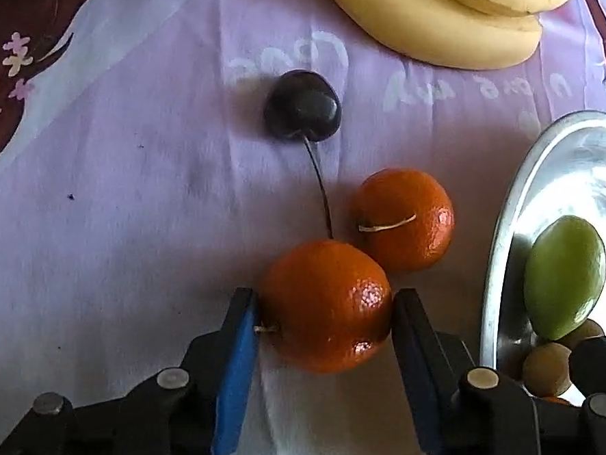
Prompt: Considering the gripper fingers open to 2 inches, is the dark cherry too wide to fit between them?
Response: no

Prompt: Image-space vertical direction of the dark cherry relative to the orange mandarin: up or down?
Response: up

